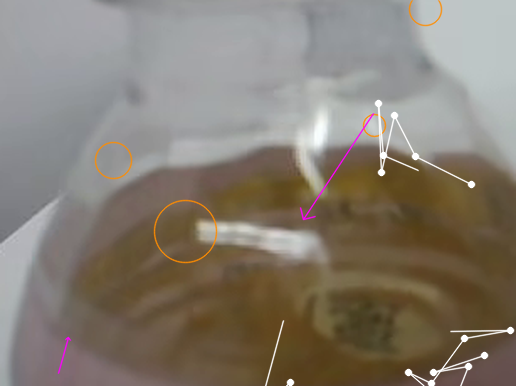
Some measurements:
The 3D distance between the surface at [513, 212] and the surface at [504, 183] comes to 2.4 cm.
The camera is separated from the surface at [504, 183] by 37.2 cm.
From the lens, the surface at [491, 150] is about 39.6 cm away.
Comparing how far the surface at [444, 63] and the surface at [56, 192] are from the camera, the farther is the surface at [56, 192].
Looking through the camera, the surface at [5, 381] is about 36.2 cm away.
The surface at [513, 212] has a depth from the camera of 35.2 cm.
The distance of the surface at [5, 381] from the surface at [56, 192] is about 23.4 cm.
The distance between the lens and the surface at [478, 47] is 50.1 cm.
